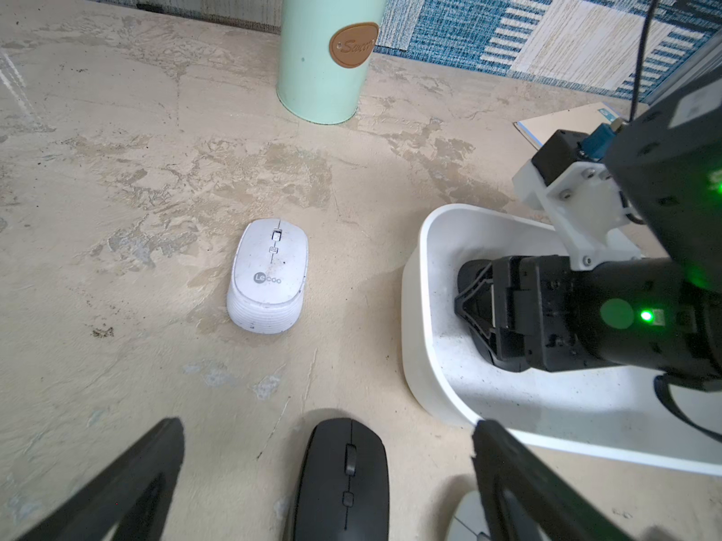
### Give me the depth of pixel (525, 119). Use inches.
The range from the camera to pixel (525, 119) is 19.8 in.

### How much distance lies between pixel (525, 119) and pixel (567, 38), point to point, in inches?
Measured in 3D, the distance from pixel (525, 119) to pixel (567, 38) is 7.4 in.

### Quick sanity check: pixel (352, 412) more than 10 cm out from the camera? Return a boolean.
true

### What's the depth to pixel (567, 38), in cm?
Pixel (567, 38) sits 55.2 cm from the camera.

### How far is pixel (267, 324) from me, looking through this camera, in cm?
Pixel (267, 324) appears at a camera distance of 21.3 cm.

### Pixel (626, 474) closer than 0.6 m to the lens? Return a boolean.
true

